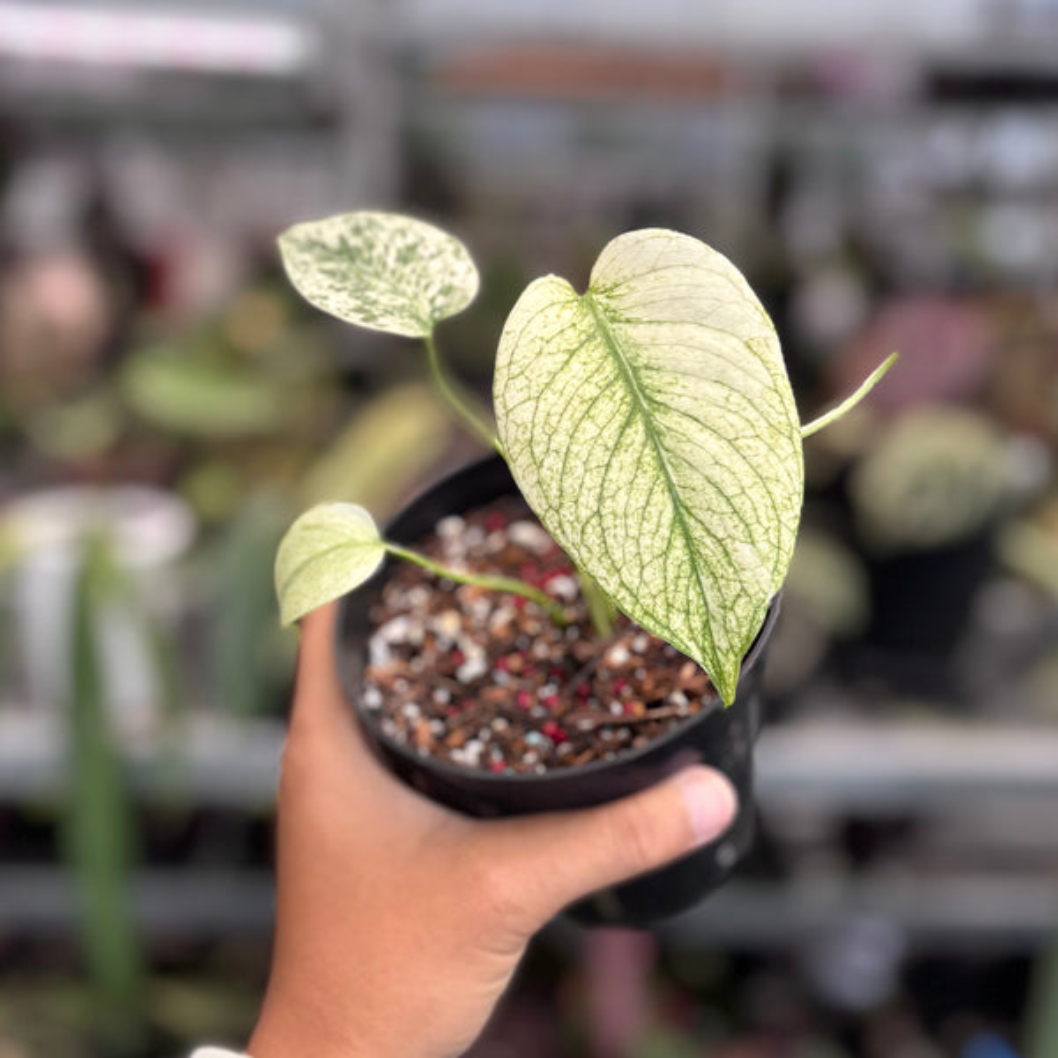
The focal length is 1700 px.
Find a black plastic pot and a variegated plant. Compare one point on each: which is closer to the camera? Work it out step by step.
Black plastic pot: at (591, 778), depth ≈ 42.9 cm
Variegated plant: at (593, 425), depth ≈ 36.2 cm
Compare the depths: 36.2 < 42.9
Closer to the camera: variegated plant
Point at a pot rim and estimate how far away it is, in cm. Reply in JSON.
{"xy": [547, 774], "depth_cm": 42.5}
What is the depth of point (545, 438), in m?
0.362
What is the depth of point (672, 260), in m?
0.374
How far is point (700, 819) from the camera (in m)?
0.439
